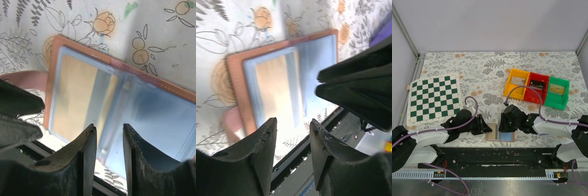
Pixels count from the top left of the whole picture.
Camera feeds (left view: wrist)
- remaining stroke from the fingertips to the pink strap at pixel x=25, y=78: 6.1 centimeters
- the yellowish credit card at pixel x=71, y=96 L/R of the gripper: left
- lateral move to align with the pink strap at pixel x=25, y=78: 8.5 centimeters left
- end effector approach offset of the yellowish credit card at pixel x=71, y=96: 4.1 centimeters
